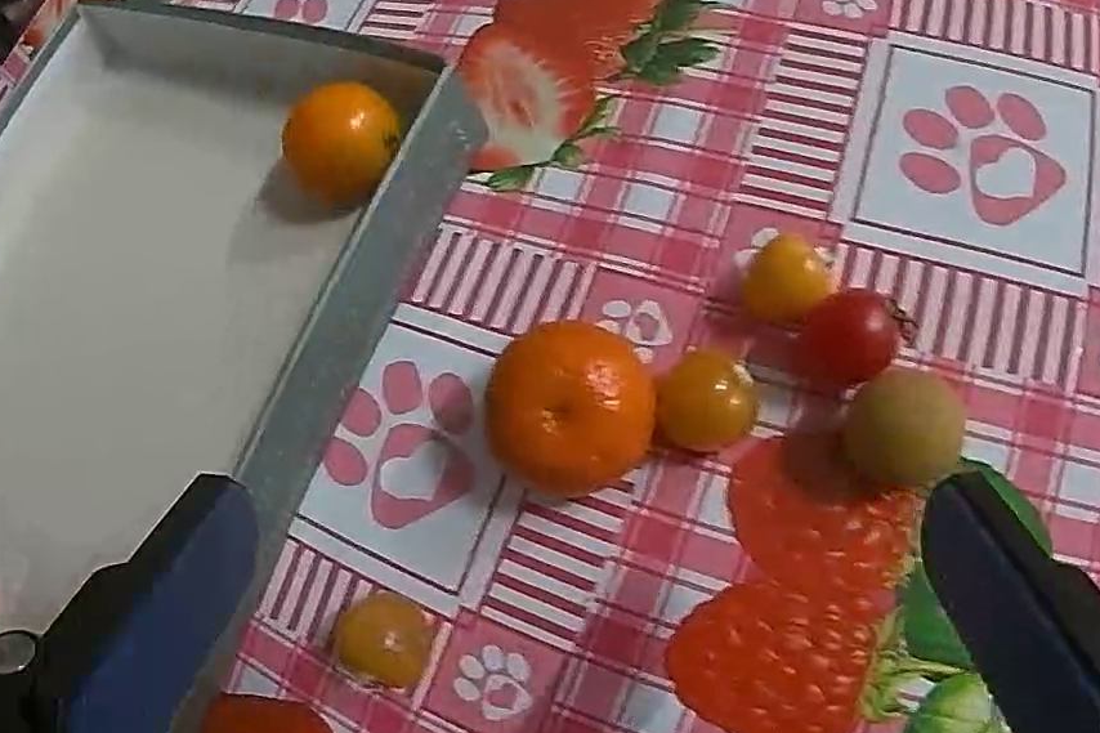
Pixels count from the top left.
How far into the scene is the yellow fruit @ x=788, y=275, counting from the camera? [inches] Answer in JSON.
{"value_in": 7.1}
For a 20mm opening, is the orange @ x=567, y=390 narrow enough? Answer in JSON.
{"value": false}
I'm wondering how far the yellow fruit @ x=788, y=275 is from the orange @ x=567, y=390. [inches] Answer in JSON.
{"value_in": 2.3}
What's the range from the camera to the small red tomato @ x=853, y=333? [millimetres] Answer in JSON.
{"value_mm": 169}
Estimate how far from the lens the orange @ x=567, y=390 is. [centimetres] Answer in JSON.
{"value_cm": 16.6}
